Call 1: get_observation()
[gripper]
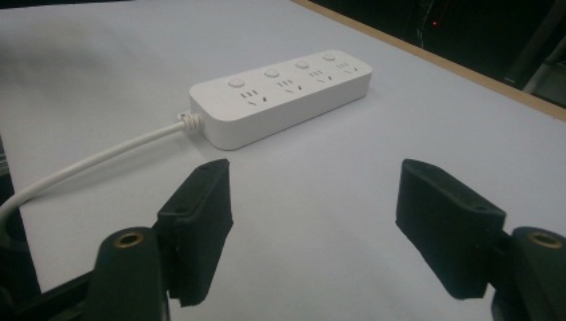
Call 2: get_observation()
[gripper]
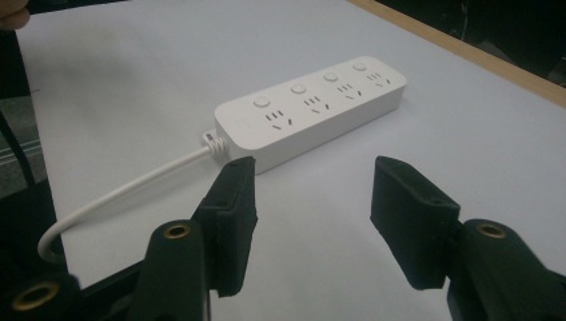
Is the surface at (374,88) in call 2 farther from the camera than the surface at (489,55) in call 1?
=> No.
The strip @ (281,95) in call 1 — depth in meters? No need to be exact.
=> Roughly 0.27 metres.
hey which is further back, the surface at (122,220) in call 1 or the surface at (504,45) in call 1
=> The surface at (504,45) in call 1.
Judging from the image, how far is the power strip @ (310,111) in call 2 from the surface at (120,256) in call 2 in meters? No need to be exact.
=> Roughly 0.19 metres.
